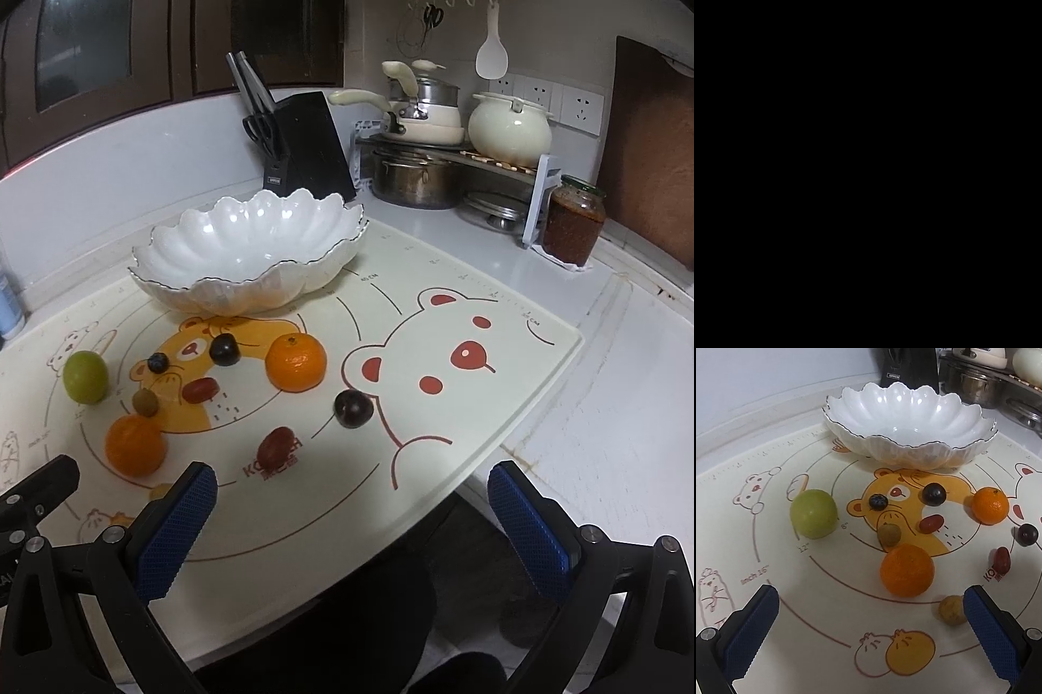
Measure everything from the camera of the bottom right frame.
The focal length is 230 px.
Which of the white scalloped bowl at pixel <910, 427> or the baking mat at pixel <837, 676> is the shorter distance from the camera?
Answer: It looks like the baking mat is nearer.
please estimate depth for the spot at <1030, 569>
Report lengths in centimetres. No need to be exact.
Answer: Somewhere near 21 cm.
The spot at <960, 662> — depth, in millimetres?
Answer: Depth: 149 mm.
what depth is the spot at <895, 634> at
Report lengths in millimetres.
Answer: The spot at <895, 634> sits about 169 mm away.
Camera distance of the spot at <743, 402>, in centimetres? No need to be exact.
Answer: Depth: 37 cm.
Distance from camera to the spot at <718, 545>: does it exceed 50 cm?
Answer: No.
